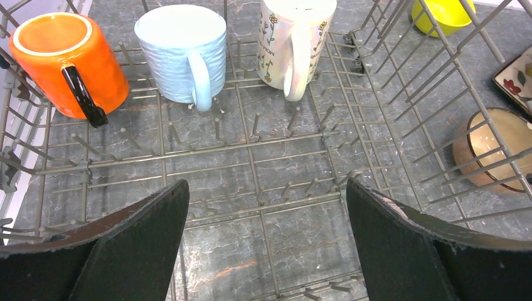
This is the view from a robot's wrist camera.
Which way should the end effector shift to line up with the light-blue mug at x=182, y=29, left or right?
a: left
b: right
a
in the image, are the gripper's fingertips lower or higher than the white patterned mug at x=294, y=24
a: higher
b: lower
b
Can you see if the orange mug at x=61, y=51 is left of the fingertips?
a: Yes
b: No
a
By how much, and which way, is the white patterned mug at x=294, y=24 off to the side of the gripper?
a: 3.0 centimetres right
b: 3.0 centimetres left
a
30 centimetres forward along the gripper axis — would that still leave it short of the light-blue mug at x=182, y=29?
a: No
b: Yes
a
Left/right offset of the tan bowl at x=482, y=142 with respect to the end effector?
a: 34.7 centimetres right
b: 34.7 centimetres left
a
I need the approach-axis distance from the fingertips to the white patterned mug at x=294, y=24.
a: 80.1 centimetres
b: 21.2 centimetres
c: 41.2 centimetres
b
